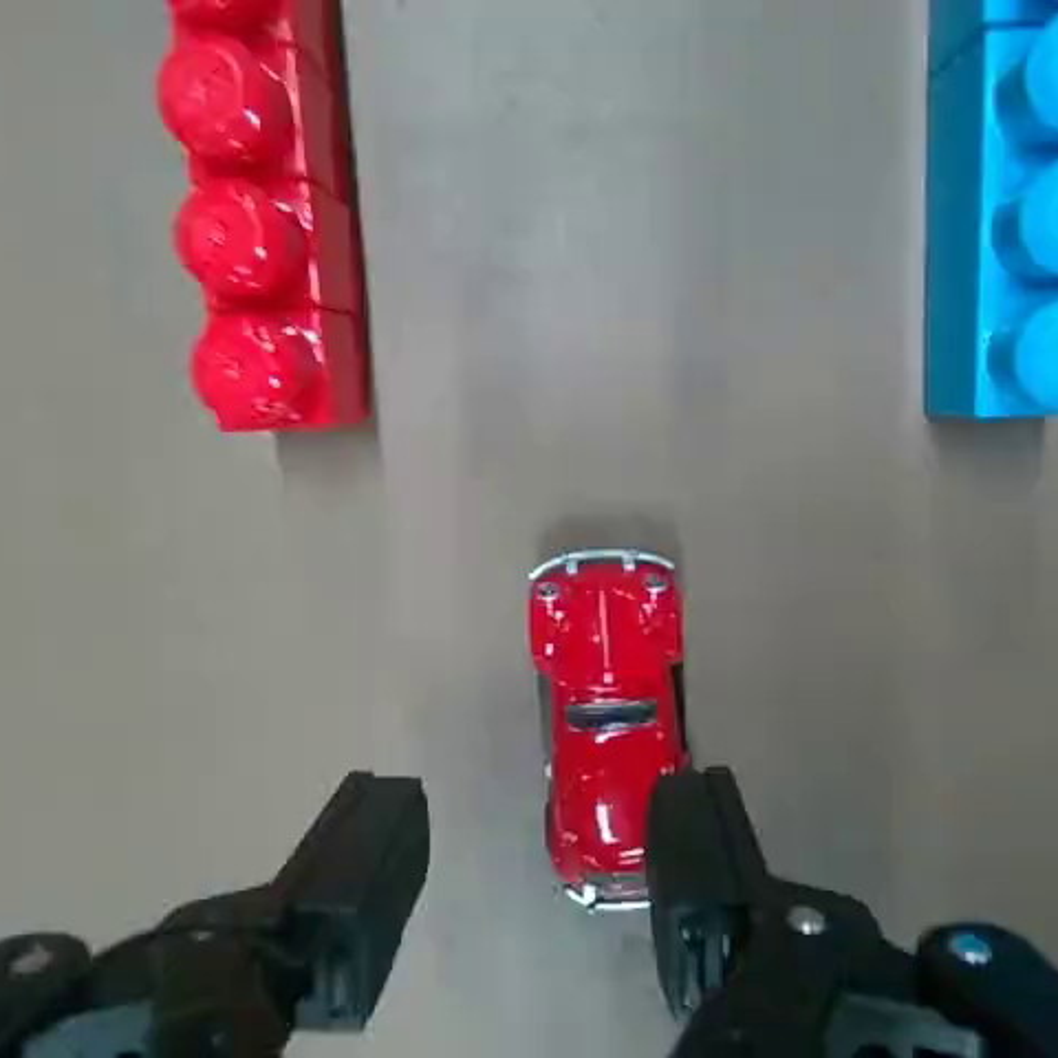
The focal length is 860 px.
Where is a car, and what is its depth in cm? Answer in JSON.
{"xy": [602, 607], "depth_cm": 23.9}
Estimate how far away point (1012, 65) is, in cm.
20.3
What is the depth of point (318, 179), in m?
0.222
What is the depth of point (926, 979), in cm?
9.0
